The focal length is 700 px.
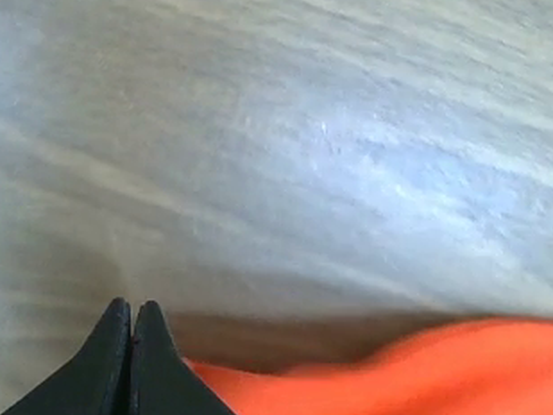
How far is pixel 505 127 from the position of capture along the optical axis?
0.175 metres

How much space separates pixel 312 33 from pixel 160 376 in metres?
0.090

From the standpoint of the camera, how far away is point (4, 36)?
0.143 m

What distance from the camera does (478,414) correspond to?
187 mm

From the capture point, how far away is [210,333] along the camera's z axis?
16.9 centimetres

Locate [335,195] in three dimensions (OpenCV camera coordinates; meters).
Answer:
(0.013, -0.003, 0.169)

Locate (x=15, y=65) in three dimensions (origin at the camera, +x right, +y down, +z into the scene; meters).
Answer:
(-0.056, -0.031, 0.144)

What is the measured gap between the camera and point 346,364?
0.179 meters

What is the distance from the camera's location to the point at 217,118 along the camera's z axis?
0.518 ft

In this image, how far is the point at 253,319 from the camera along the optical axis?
0.171 m

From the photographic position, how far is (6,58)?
14.4 centimetres

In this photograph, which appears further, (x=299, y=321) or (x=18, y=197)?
(x=299, y=321)

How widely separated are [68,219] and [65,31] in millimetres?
41

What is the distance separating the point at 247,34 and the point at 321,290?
0.206ft

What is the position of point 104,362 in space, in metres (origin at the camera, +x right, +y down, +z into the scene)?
(-0.026, 0.023, 0.102)

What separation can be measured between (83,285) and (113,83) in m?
0.047

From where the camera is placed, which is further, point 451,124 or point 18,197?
point 451,124

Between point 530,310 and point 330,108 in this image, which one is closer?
point 330,108

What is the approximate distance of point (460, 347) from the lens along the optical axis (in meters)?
0.182

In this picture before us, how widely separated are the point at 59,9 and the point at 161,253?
5.8cm

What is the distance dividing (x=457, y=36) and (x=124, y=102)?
0.252 ft
